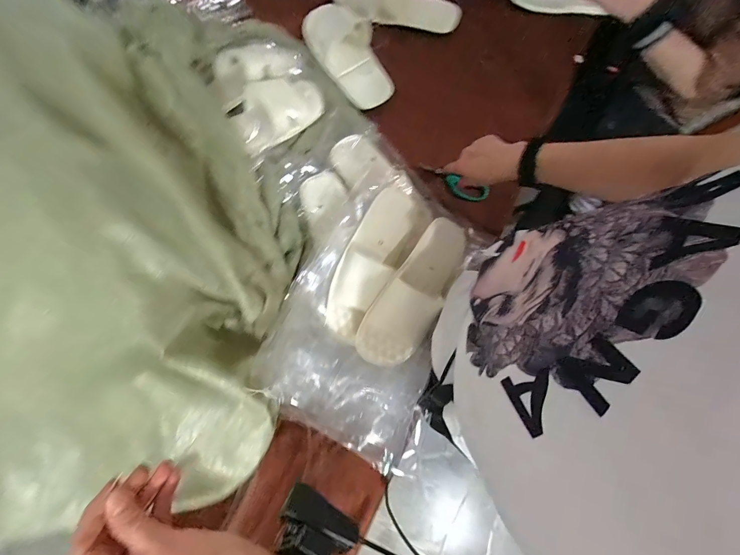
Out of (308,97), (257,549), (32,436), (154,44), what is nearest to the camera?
(257,549)

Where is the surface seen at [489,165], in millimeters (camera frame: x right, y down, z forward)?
(188, -177, 508)

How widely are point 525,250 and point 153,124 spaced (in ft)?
1.87

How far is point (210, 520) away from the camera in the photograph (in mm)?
486

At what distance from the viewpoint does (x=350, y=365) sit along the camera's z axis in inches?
21.92

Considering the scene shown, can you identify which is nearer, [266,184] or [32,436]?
[32,436]

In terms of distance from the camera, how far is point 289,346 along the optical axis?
1.786ft

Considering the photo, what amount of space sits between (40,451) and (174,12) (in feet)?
2.26

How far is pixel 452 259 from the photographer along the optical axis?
56.5 centimetres

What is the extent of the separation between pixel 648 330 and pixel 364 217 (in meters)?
0.42

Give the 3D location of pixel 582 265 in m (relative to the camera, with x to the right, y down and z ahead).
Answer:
(0.170, -0.010, 0.259)

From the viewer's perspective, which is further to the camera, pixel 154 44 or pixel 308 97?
pixel 308 97

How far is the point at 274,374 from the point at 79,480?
0.29 metres

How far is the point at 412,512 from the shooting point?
1208 mm

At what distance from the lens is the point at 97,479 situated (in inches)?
17.94

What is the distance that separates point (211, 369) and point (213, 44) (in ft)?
2.19

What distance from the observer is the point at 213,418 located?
48.9 cm

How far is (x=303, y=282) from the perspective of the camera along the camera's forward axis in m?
0.55

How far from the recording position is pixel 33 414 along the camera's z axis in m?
0.44

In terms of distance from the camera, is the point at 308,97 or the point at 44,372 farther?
the point at 308,97

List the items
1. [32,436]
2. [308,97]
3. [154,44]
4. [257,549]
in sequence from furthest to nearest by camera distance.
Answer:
[308,97]
[154,44]
[32,436]
[257,549]

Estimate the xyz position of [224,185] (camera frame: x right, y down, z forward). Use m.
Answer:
(-0.238, -0.149, 0.526)

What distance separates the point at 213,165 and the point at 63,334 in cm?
33.3
